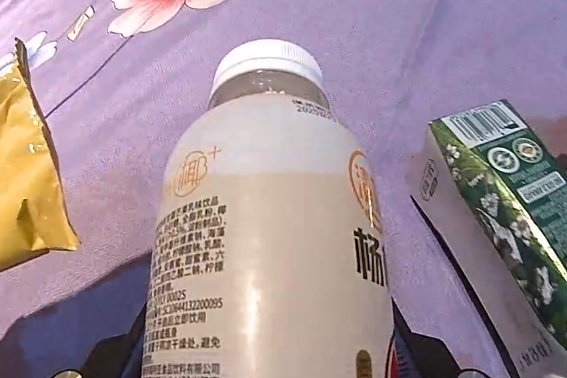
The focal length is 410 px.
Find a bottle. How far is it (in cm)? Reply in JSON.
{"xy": [271, 289], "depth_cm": 7.5}
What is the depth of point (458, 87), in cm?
20.7
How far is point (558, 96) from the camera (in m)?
0.191
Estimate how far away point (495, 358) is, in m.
0.129
